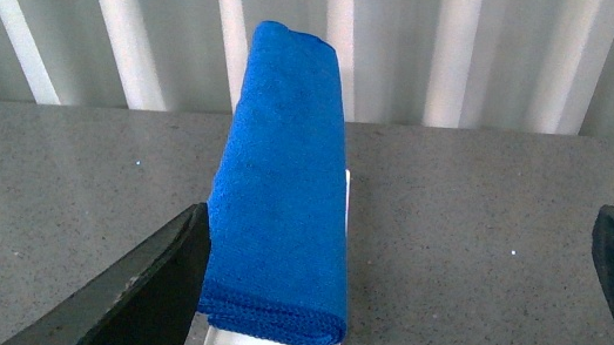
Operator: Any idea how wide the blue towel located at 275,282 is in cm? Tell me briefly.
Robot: roughly 9.6cm
